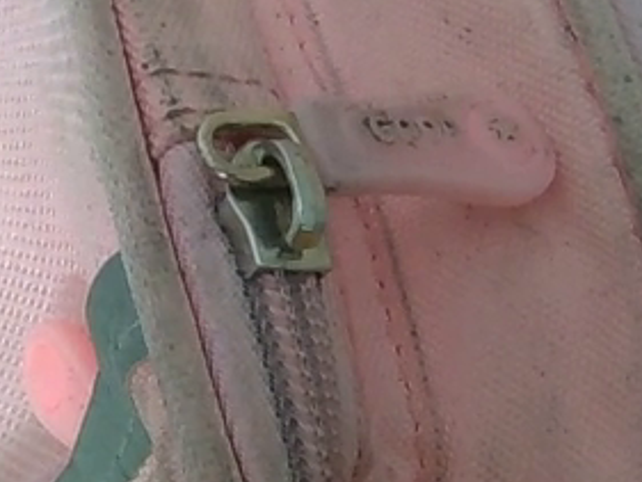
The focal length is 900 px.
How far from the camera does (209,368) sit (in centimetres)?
7.5

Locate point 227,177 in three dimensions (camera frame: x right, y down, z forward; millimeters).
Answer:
(-9, -6, 82)

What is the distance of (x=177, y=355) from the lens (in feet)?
0.25

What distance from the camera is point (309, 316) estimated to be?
8.2 cm

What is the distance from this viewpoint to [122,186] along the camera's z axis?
80 mm

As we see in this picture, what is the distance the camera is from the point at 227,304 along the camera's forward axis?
0.257ft

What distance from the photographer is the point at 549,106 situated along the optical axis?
0.11m

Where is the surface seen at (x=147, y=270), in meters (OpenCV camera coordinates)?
(-0.015, 0.003, 0.077)

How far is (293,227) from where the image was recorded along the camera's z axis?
81mm

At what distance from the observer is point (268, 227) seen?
0.08 meters

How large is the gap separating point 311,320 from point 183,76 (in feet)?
0.09

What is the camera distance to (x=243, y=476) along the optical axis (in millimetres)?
73

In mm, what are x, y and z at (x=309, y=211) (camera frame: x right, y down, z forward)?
(-1, -3, 81)
